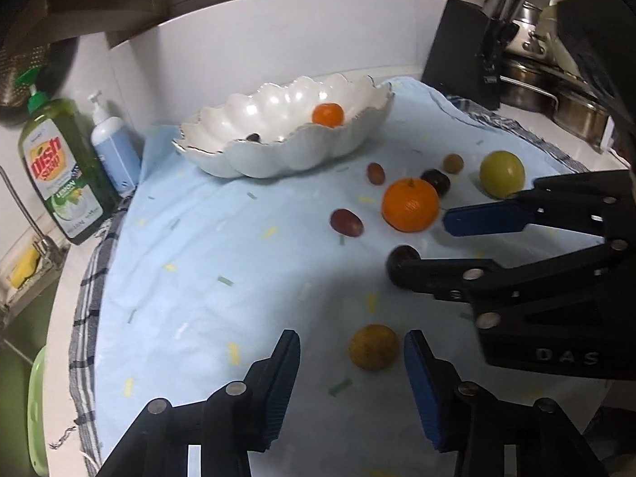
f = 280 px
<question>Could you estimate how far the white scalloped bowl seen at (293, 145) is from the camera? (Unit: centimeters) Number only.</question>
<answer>22.6</answer>
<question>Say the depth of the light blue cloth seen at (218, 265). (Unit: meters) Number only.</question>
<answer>0.211</answer>
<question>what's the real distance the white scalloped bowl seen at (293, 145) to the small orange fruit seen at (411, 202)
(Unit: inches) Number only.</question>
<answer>4.5</answer>
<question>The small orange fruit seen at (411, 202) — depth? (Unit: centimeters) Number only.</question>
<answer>20.4</answer>
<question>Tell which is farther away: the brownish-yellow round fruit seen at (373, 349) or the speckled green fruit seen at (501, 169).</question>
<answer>speckled green fruit</answer>
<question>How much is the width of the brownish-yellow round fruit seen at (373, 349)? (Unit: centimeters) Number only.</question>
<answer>2.7</answer>
